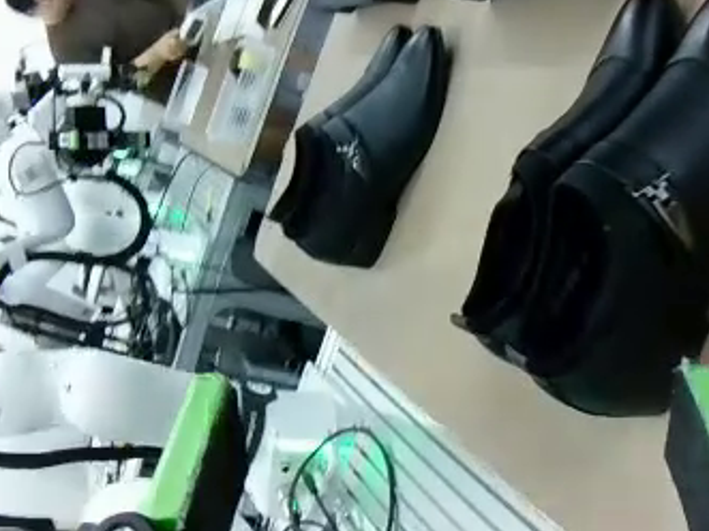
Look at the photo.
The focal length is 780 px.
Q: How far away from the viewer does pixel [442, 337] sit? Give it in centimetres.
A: Roughly 67.2 cm.
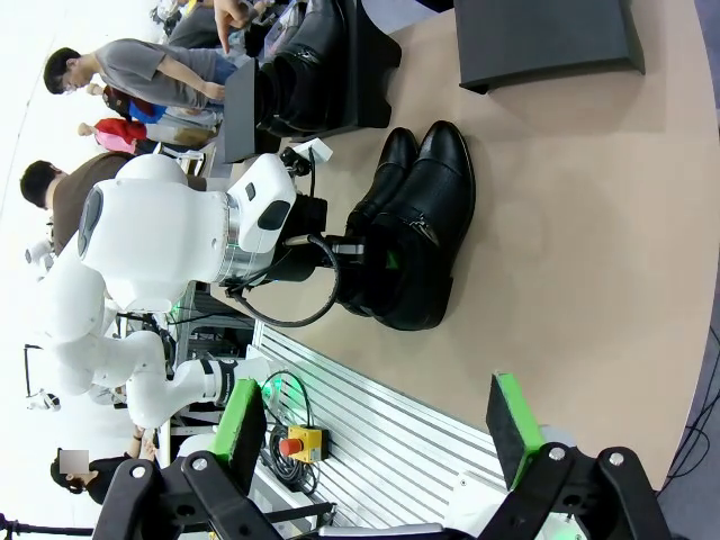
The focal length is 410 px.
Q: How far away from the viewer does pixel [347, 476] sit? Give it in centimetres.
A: Roughly 81.3 cm.
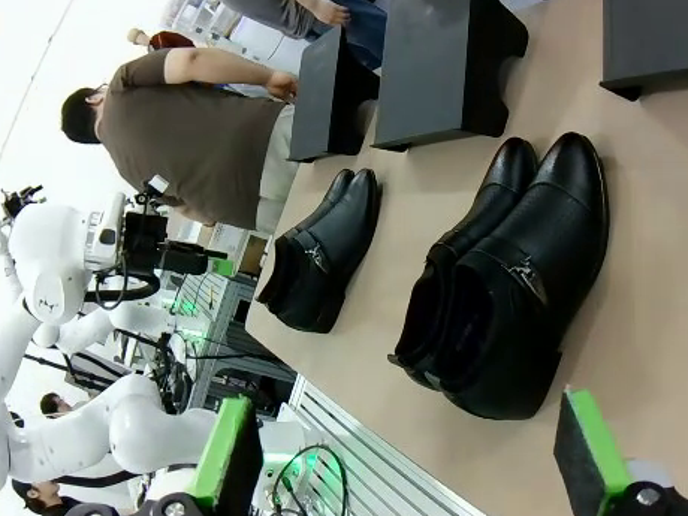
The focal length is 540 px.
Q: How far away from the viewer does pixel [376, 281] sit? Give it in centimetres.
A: Roughly 76.8 cm.
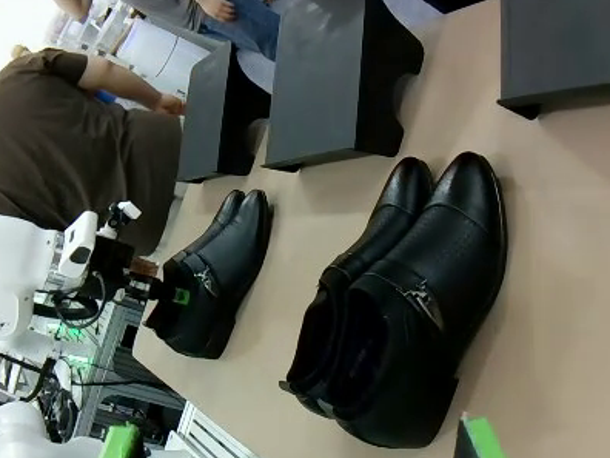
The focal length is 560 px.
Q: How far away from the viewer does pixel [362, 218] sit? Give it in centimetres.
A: Roughly 65.6 cm.
